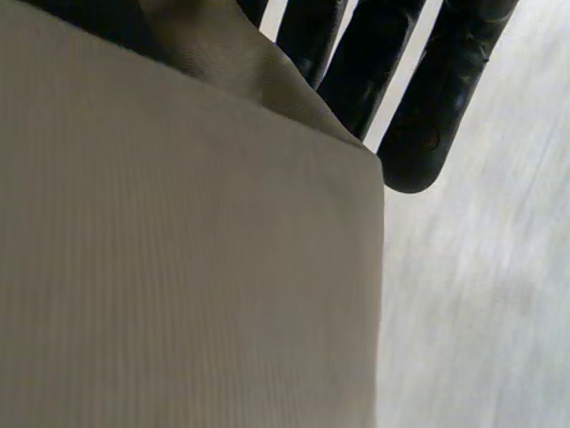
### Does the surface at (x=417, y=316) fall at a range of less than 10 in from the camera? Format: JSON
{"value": false}

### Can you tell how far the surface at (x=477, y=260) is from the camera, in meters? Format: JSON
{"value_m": 0.580}

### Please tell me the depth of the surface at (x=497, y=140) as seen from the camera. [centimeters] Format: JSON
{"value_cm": 60.8}

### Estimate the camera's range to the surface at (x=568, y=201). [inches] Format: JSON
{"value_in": 23.0}

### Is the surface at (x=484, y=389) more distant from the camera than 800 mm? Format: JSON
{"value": false}

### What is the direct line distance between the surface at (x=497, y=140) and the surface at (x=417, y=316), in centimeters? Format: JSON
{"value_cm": 23.5}

